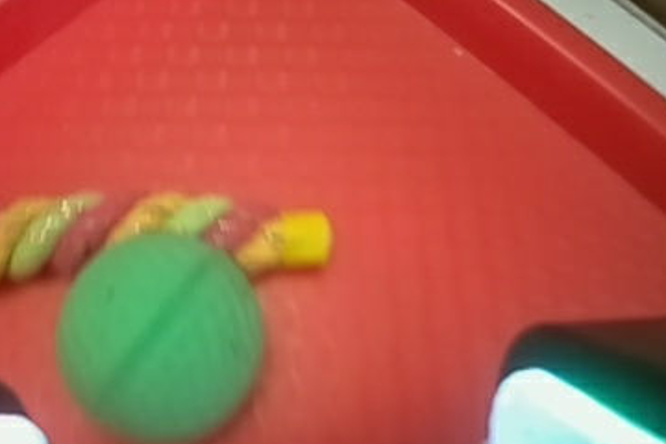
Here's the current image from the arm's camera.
Question: Give me the width of the green ball at <161, 343>, please.
Answer: Approximately 3.9 centimeters

Question: camera to the green ball at <161, 343> distance pls
Answer: Approximately 10.9 centimeters

Question: Please determine how far apart the green ball at <161, 343> and the red textured tray at <243, 24> are.
Answer: Approximately 10.0 centimeters

